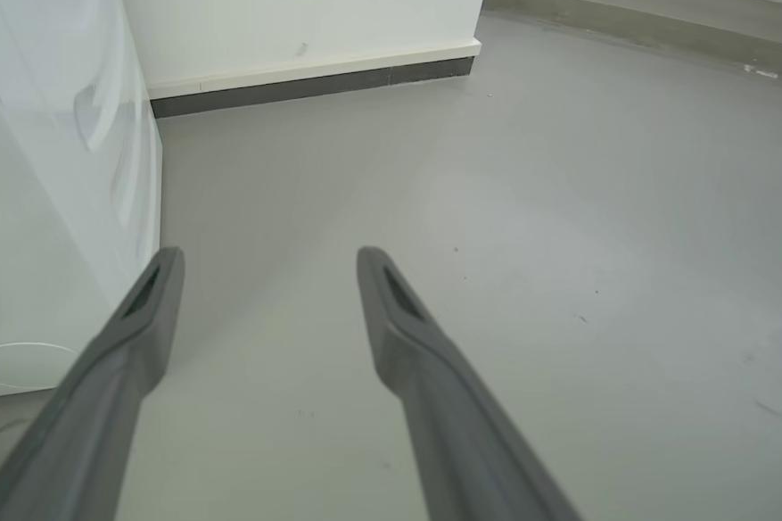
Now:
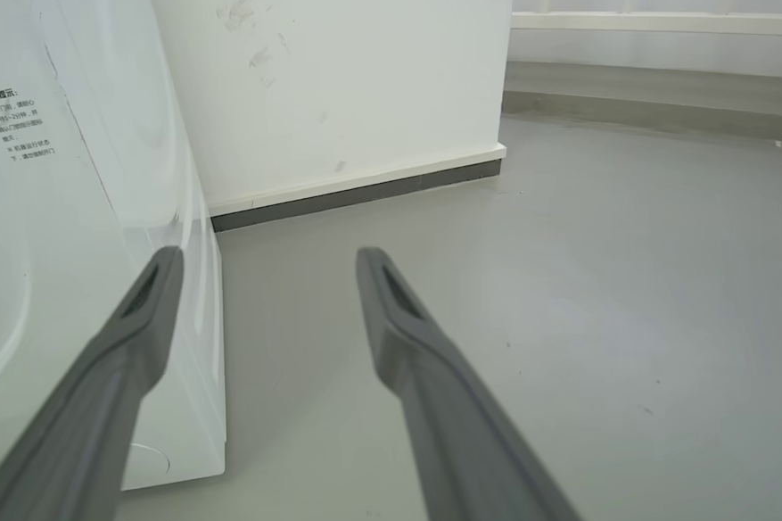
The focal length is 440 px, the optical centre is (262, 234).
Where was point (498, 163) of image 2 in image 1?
[469, 61]
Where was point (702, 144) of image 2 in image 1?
[675, 62]
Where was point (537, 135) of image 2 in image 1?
[513, 35]
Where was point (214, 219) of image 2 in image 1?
[154, 102]
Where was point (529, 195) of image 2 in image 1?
[498, 100]
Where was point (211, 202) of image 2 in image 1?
[151, 81]
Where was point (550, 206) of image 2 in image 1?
[518, 113]
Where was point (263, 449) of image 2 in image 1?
[198, 351]
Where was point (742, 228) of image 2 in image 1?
[701, 151]
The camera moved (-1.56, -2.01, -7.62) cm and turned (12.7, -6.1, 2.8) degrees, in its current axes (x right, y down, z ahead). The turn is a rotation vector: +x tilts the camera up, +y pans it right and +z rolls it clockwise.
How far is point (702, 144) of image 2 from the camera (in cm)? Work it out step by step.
In image 1: (675, 62)
Lens distortion: too large to triangulate
Estimated depth ≈ 102.6 cm
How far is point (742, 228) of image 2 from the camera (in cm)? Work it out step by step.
In image 1: (701, 151)
Lens distortion: too large to triangulate
Estimated depth ≈ 78.1 cm
